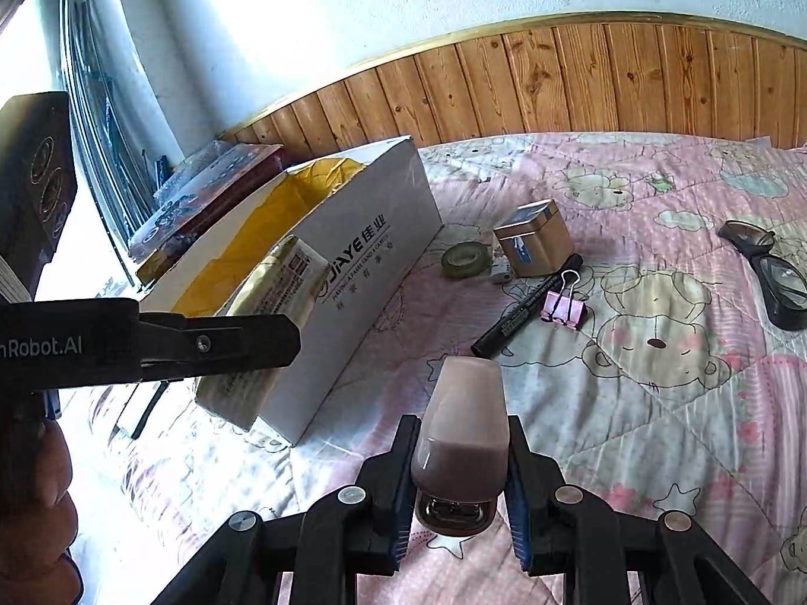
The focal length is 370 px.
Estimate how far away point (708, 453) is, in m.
0.166
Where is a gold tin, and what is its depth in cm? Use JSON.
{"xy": [534, 245], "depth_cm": 28.6}
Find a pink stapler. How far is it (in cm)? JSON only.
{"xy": [466, 428], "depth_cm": 9.0}
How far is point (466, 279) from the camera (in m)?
0.335
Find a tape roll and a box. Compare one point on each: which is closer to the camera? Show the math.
Tape roll: pixel (466, 260), depth ≈ 35.0 cm
Box: pixel (363, 279), depth ≈ 30.7 cm
Compare the depths: 30.7 < 35.0
Closer: box
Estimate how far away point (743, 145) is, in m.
0.413
